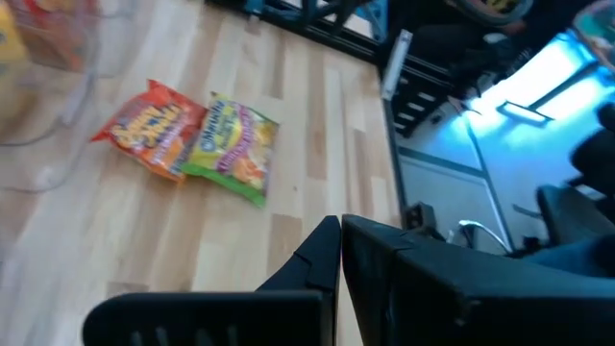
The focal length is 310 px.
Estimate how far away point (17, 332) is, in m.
0.277
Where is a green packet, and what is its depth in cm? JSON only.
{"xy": [229, 159], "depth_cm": 40.7}
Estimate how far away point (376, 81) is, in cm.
74.6
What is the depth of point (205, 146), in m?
0.393
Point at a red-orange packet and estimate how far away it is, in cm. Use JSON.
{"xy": [150, 130], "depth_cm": 38.8}
